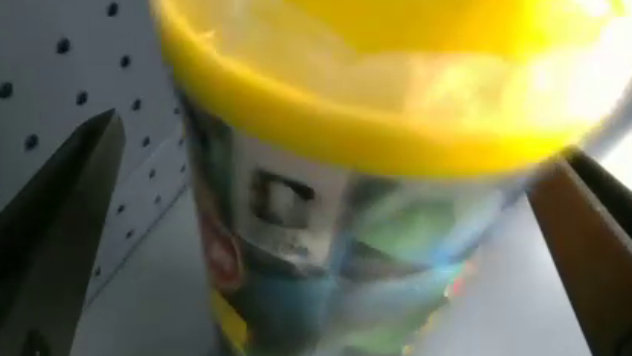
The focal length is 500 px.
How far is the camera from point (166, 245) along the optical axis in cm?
27.9

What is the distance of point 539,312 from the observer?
268 millimetres

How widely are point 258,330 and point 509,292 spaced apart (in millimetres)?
195

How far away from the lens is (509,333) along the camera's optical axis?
0.26 m

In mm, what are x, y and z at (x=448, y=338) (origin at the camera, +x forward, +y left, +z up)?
(256, -65, -79)

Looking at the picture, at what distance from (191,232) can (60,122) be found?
109mm

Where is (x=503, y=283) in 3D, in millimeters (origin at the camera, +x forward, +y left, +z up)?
(278, -100, -56)

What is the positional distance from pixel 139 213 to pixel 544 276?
22.2cm

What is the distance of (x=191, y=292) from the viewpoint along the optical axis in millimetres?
261

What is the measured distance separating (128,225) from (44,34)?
0.384ft

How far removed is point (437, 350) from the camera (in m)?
0.25

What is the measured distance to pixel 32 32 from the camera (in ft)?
0.56

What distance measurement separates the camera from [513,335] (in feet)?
0.85

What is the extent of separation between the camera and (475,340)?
0.26 m

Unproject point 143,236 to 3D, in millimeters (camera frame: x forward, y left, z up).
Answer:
(281, 98, -34)

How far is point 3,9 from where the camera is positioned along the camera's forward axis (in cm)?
15.7

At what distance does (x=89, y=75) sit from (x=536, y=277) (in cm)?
24.8
